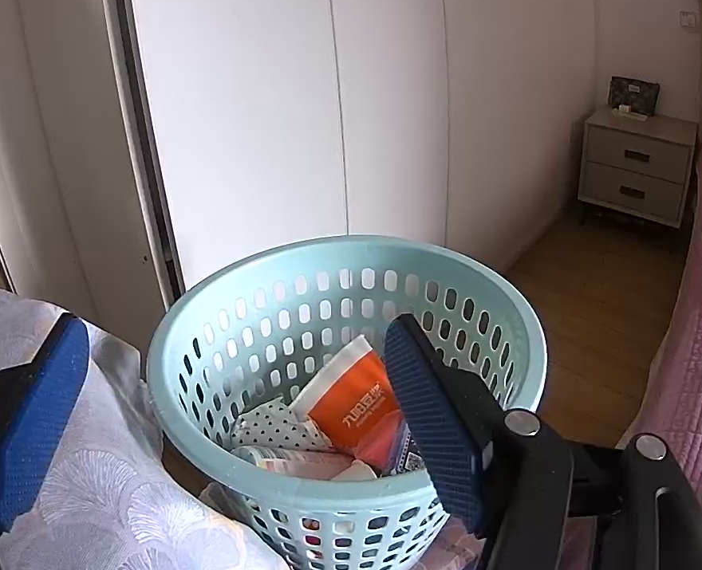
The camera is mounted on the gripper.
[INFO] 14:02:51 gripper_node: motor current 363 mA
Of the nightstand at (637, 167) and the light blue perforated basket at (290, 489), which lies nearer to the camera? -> the light blue perforated basket
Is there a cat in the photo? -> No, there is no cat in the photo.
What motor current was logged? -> 363 mA
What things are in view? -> A perforated basket holding wrappers, patterned bedding, a nightstand, white wardrobe doors and gripper fingers are in view.
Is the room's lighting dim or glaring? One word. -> Dim
